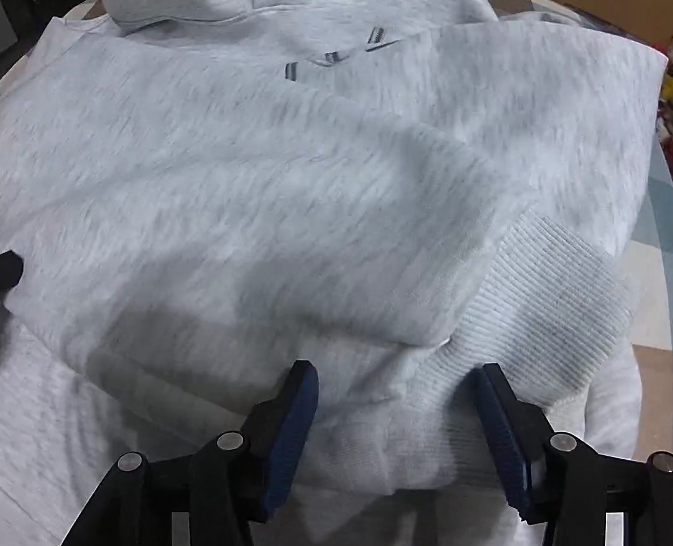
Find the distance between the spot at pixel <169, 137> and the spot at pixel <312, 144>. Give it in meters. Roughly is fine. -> 0.07 meters
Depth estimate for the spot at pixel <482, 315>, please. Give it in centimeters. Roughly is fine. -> 10 centimeters
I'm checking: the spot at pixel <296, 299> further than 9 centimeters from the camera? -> Yes
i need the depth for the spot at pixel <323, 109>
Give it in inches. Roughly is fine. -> 5 inches
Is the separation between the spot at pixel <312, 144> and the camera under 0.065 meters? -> No
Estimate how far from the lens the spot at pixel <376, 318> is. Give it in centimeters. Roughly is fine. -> 10 centimeters
